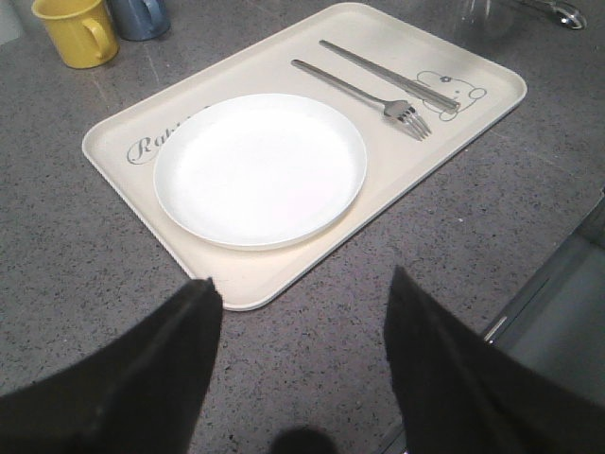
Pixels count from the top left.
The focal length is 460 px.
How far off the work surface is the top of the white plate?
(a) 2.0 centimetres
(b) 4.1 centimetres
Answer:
(a)
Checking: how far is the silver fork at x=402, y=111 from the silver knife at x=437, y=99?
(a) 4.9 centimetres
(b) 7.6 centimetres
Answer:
(a)
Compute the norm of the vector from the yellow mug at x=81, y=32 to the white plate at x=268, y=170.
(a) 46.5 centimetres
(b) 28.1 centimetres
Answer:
(b)
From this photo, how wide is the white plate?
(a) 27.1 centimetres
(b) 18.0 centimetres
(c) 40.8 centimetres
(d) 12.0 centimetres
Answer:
(b)
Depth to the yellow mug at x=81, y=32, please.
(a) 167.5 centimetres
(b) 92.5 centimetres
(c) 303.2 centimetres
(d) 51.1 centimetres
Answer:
(d)
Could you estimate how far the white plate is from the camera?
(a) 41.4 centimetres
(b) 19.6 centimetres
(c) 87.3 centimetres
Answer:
(a)
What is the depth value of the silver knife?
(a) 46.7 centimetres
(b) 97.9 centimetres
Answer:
(a)
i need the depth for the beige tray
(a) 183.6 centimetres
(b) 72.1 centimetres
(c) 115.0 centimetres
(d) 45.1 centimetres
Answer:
(d)
